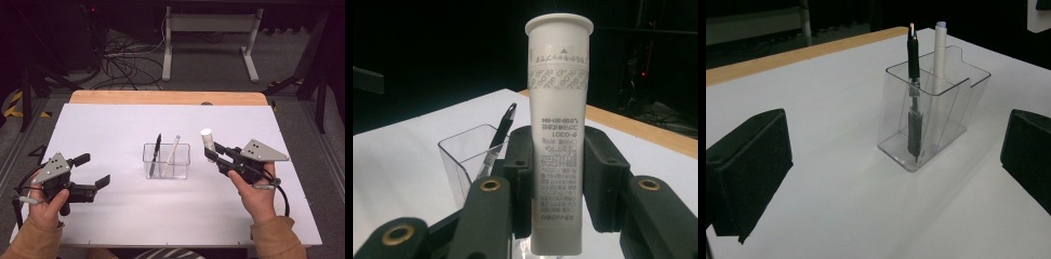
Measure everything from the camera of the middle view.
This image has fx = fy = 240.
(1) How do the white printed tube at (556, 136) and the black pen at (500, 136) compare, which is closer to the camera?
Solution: The white printed tube.
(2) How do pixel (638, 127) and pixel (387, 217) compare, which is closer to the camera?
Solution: Pixel (387, 217).
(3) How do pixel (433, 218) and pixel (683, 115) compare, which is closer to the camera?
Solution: Pixel (433, 218).
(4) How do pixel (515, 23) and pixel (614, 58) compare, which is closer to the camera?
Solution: Pixel (515, 23).
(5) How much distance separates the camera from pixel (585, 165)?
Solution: Approximately 0.085 m.
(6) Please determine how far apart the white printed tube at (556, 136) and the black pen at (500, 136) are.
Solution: About 0.172 m, straight-line.
